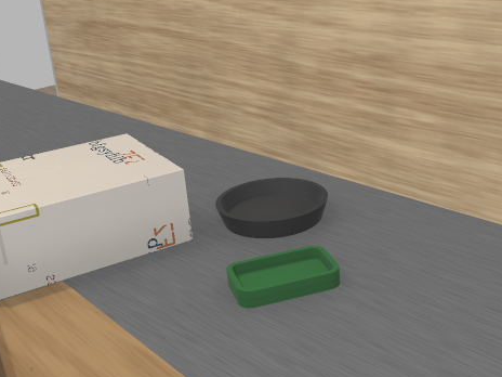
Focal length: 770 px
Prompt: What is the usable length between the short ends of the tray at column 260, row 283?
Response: around 6.1 cm

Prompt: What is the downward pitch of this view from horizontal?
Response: around 21°

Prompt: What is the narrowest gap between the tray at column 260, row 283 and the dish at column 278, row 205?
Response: around 4.0 cm

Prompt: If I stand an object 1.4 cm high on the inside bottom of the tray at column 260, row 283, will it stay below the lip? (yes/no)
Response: no

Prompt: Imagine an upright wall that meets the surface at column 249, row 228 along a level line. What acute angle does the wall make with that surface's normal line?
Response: around 72°

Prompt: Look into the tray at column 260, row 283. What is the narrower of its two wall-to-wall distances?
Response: around 3.6 cm

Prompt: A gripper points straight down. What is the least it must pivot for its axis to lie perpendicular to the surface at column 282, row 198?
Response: around 2°

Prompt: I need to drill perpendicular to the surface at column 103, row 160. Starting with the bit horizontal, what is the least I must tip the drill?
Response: around 90°

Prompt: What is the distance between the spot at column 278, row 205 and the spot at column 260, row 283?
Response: around 12.6 cm

